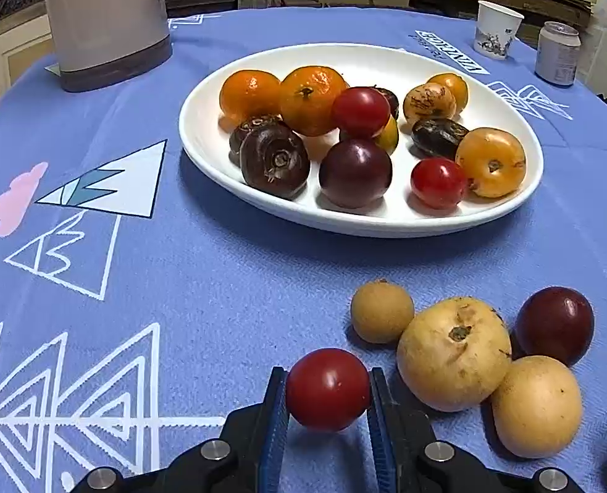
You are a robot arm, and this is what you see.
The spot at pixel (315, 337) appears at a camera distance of 169 millimeters.
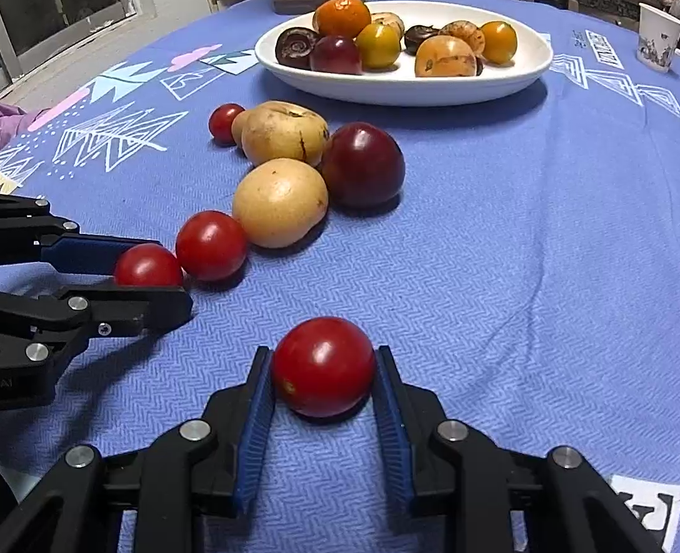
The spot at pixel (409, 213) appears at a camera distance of 180 millimeters.
